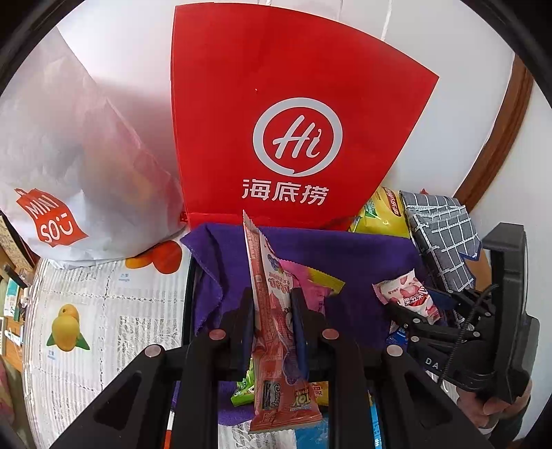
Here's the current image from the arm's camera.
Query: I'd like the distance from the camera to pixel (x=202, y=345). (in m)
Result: 0.069 meters.
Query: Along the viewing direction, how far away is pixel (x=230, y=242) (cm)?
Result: 26.1 centimeters.
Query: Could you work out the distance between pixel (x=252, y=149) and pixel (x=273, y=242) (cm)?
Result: 12.4 centimeters.
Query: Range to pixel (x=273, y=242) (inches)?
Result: 10.6 inches.
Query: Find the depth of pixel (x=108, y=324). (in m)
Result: 0.179 meters.
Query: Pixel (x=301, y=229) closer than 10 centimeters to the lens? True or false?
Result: False.
